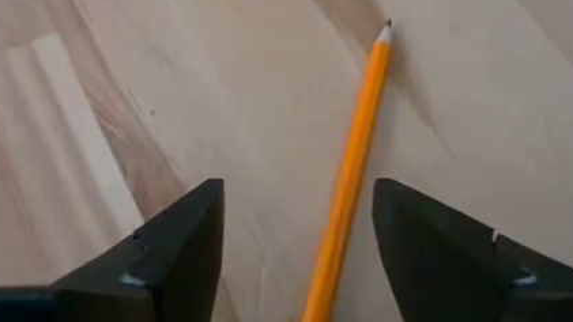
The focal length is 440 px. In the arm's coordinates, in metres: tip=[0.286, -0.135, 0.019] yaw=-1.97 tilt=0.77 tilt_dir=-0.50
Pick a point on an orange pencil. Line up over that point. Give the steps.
Orange pencil: pixel (332, 252)
Where the gripper would land: (286, 230)
Error right in the picture ≈ 0.015 m
Error up in the picture ≈ -0.007 m
Picture right, in the arm's axes = (cos(yaw), sin(yaw)) = (cos(-1.97), sin(-1.97)) = (-0.389, -0.921)
Picture up, in the arm's axes = (-sin(yaw), cos(yaw)) = (0.921, -0.389)
Move = error right * picture right + error up * picture up = 0.015 * (-0.389, -0.921) + (-0.007) * (0.921, -0.389) = (-0.012, -0.011) m
Goal = tip + move = (0.286, -0.135) + (-0.012, -0.011) = (0.274, -0.146) m
Length of the move = sqrt((-0.012)^2 + (-0.011)^2) = 0.016 m
Lined up already (within 0.02 m)? 0.016 < 0.02, so yes
